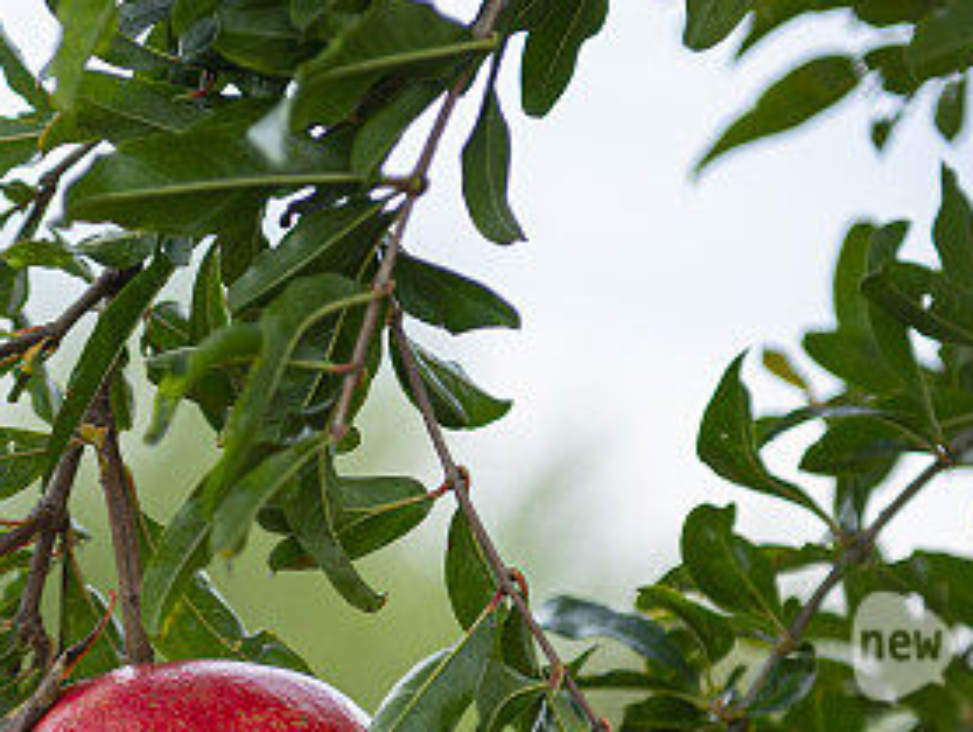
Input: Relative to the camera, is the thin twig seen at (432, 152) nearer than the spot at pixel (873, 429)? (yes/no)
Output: yes
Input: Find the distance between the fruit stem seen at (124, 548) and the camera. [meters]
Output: about 0.488 metres
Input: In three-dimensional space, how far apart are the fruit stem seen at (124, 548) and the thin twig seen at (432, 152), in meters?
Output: about 0.090 metres
